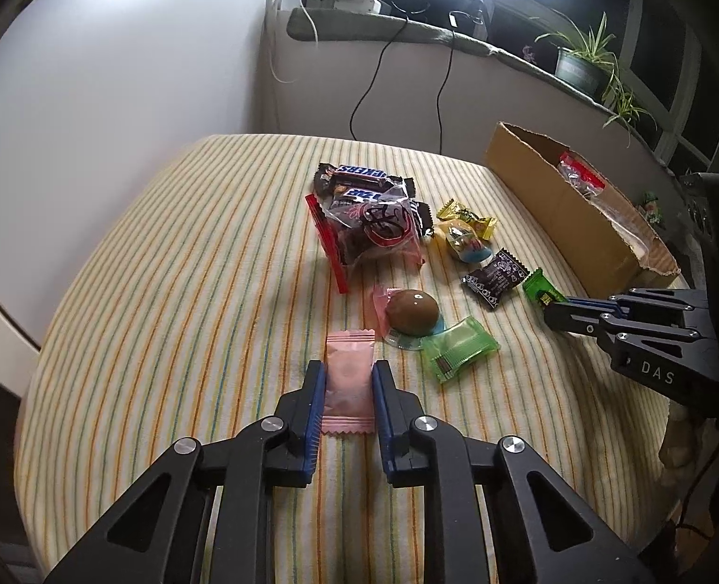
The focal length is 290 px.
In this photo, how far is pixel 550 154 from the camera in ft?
1.074

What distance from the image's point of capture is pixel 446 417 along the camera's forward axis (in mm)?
119

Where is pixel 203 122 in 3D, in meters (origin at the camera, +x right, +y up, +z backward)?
(-0.216, 0.240, -0.311)

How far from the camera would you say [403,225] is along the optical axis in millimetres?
155

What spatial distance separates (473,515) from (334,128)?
0.655m

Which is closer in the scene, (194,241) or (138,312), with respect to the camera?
(138,312)

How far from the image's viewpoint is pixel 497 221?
239 mm

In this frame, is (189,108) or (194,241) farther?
(189,108)

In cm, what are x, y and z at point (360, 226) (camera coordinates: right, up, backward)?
(0.0, 3.3, -14.5)

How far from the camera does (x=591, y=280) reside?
7.61 inches

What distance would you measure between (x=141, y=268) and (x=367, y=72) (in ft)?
1.821

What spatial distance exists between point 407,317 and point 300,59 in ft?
1.911

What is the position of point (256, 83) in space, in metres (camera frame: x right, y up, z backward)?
(-0.203, 0.424, -0.445)

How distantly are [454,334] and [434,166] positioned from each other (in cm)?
21.6

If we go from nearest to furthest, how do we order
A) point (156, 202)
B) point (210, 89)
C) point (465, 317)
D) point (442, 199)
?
point (465, 317) < point (156, 202) < point (442, 199) < point (210, 89)

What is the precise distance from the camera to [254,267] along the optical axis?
160mm

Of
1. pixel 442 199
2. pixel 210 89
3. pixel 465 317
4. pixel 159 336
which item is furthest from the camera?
pixel 210 89

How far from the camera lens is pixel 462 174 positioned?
0.287m

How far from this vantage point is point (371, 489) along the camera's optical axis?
0.095 metres

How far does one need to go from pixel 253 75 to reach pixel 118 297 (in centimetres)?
51.9

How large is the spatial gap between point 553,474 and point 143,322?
0.184 m

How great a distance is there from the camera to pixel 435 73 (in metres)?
0.456

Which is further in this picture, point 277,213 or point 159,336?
point 277,213
